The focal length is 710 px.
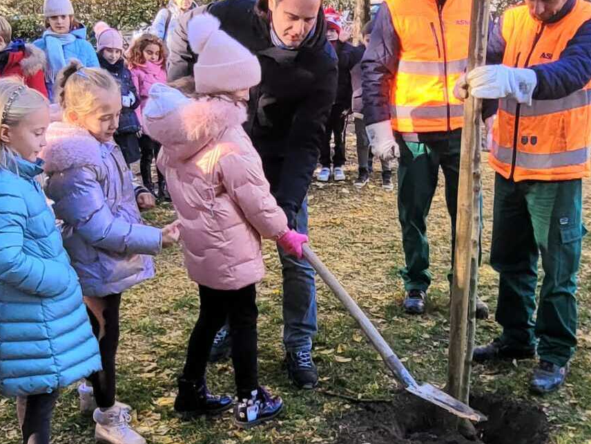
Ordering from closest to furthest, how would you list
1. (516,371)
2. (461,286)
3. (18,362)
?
(18,362), (461,286), (516,371)

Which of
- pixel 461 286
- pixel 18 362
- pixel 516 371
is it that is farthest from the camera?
pixel 516 371

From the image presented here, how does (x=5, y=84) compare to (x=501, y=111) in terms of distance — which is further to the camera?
(x=501, y=111)

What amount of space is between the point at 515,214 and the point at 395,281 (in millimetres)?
1530

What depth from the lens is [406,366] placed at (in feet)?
12.2

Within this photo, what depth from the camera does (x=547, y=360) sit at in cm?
347

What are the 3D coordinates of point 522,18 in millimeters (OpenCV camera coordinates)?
(1100, -986, 3404)

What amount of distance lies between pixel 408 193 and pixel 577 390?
1486 mm

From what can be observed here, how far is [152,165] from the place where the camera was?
9268 mm

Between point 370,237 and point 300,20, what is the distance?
3.09m

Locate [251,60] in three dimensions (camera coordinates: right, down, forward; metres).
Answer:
(-0.18, -0.65, 2.86)

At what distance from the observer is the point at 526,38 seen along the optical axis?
3332 millimetres

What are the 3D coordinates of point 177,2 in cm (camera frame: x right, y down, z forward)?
(-125, -233, 754)

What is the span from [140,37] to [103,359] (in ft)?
15.8

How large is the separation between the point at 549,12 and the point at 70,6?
4.90 meters

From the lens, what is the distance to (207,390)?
11.1ft

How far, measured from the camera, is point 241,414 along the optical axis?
3.21 meters

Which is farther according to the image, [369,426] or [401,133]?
[401,133]

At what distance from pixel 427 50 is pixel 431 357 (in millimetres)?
1720

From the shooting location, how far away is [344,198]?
284 inches

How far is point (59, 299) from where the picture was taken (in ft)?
8.35

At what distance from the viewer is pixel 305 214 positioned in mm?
3697

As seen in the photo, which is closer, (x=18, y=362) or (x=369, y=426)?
(x=18, y=362)
